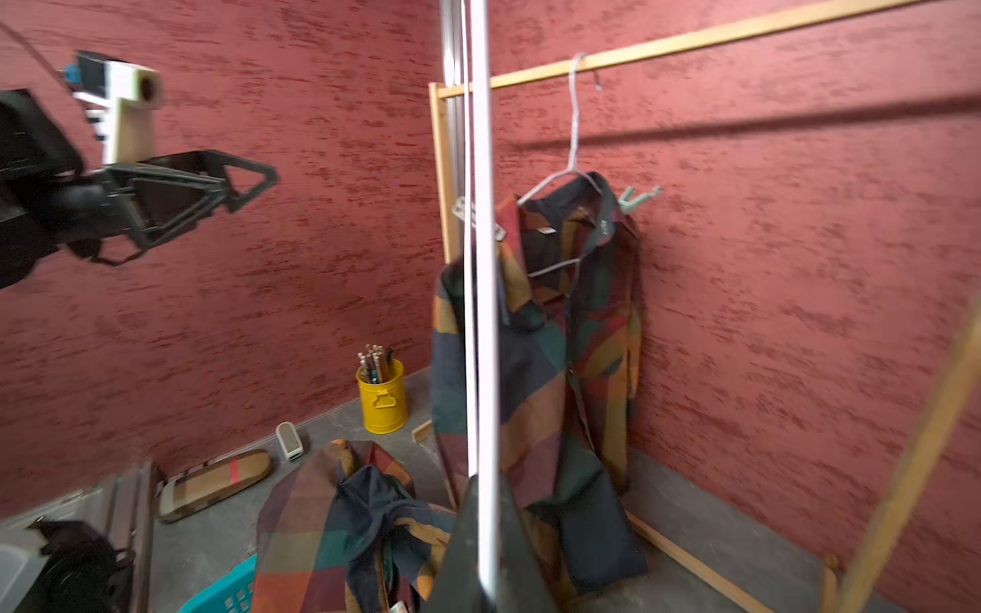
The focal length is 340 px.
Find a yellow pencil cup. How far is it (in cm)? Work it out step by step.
Location: (383, 399)
Endpoints: (361, 401), (405, 393)
Span in pixels = √((405 - 361)² + (401 - 393)²) = 45 px
True span ≈ 8.6 cm
Distance = focal length × true span / span in pixels = 340 × 8.6 / 45 = 65.0 cm
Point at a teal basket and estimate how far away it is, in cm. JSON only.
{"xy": [226, 586], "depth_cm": 36.5}
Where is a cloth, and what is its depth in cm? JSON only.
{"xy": [352, 543], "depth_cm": 36.5}
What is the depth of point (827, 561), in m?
0.462
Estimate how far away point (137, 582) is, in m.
0.466
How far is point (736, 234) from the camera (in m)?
0.470
